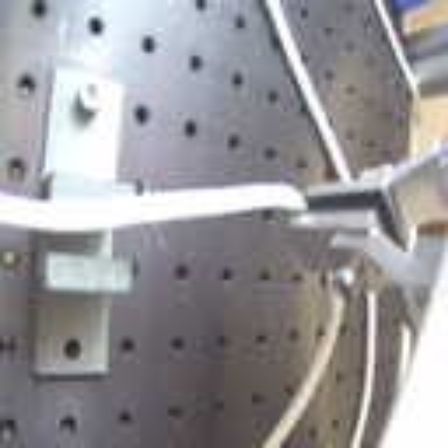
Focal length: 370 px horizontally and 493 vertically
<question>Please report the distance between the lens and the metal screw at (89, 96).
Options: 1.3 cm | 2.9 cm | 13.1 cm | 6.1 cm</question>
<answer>13.1 cm</answer>
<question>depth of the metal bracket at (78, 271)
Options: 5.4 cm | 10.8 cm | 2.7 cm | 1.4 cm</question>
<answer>10.8 cm</answer>
